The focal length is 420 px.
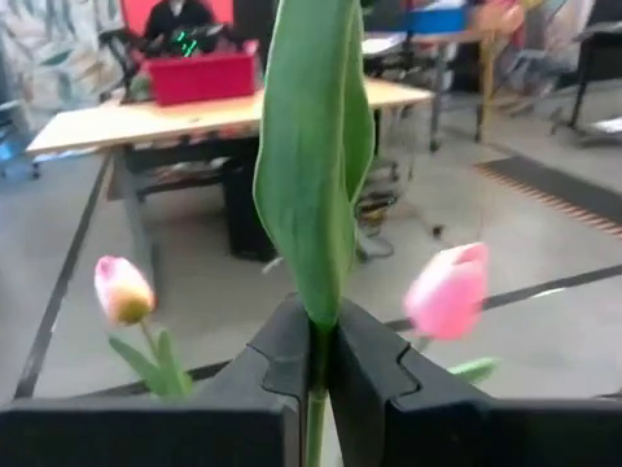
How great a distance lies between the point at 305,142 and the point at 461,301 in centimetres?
14.7

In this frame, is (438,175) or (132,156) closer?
(132,156)

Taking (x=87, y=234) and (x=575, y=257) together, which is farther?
(x=87, y=234)

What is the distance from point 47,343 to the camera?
180.2 cm

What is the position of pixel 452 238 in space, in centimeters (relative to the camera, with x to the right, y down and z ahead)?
(83.4, 2.8, 256.2)

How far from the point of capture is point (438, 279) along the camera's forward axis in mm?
192

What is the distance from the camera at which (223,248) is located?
2.519 metres

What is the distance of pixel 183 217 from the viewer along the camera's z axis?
2920 mm

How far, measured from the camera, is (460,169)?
11.624 feet

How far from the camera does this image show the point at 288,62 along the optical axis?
71 mm

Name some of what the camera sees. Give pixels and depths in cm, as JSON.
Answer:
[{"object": "broad leaf", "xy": [314, 144], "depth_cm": 7.1}]

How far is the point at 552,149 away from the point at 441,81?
3.747 feet

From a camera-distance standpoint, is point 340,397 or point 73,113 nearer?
point 340,397

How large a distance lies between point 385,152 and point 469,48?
1416 millimetres

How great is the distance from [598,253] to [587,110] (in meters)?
2.706

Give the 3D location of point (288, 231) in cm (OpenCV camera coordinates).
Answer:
(-0.4, 0.0, 8.0)

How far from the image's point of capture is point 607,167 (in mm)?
3411

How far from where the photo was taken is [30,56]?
12.857 feet
